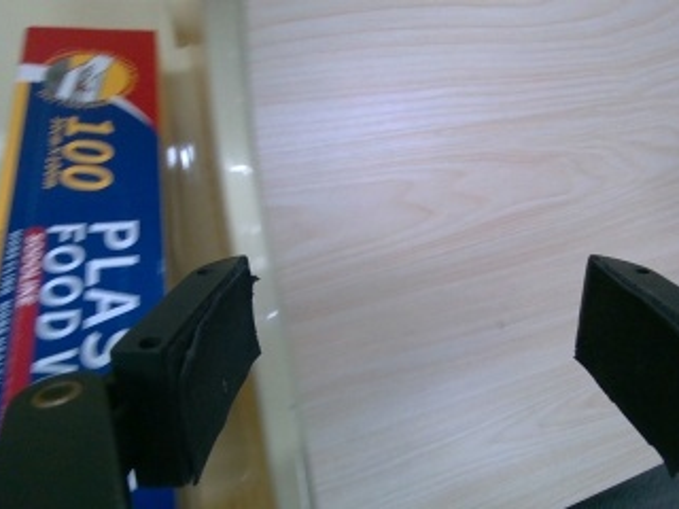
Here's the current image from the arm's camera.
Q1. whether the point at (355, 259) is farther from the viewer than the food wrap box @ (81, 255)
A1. yes

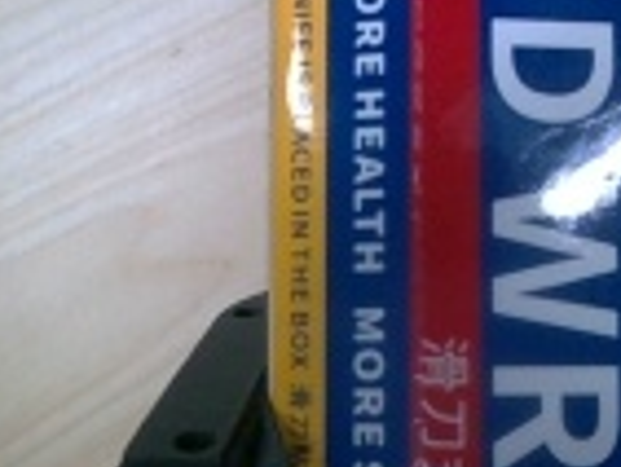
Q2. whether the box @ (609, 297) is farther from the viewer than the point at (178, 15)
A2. no

